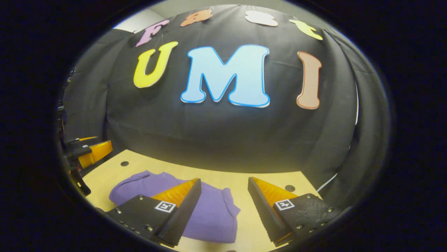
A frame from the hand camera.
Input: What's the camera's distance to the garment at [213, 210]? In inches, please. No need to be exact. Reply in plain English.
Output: 10 inches or so.
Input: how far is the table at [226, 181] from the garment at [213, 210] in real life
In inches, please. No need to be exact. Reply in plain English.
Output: Around 7 inches.
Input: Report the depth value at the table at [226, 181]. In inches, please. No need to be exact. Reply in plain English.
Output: Roughly 17 inches from the viewpoint.
